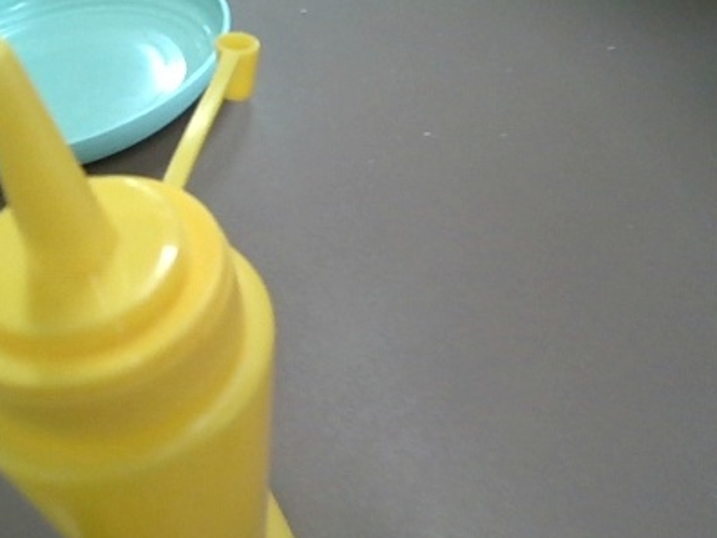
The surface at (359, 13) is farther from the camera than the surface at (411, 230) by 5.2 in.
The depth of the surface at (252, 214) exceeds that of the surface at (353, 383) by 2.6 in.
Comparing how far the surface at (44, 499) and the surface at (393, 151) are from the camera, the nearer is the surface at (44, 499).
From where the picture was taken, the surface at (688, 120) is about 13.7 in away.
